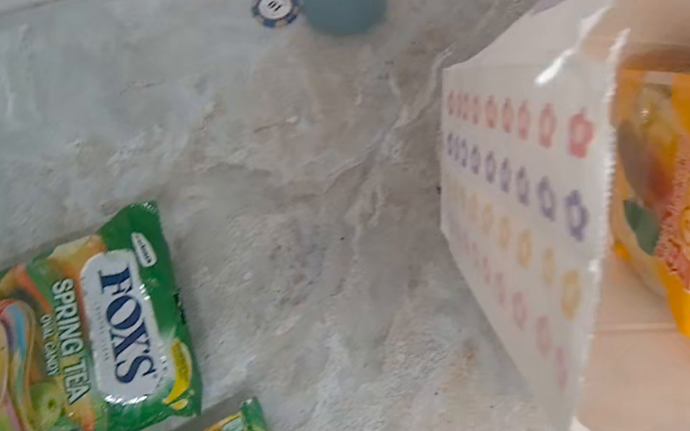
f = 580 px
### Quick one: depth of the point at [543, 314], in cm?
That's 18.3 cm.

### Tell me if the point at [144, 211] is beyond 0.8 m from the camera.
no

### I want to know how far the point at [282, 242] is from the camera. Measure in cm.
Looks like 43.9 cm.

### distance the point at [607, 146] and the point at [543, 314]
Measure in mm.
Straight line: 62 mm.

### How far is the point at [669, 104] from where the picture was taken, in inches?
About 11.6 in from the camera.

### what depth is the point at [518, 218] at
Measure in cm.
Approximately 19.8 cm.

